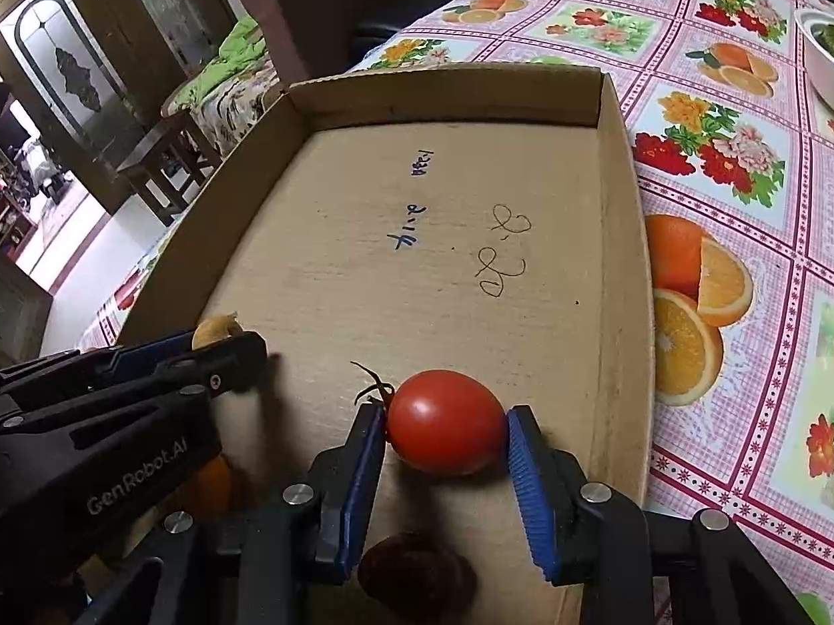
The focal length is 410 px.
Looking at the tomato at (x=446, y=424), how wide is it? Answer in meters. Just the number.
0.033
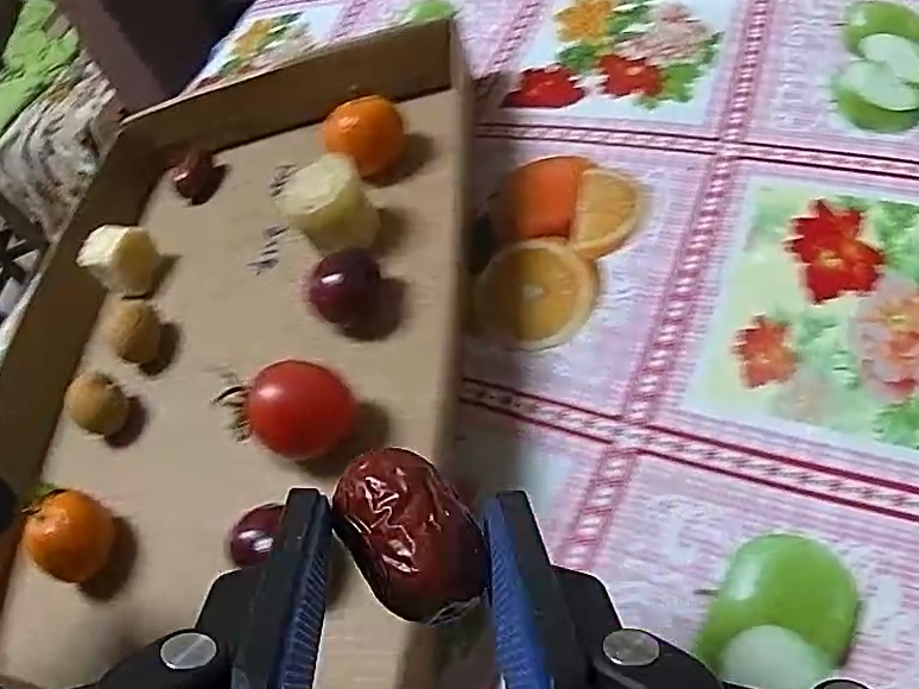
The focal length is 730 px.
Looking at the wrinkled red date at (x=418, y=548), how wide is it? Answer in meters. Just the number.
0.020
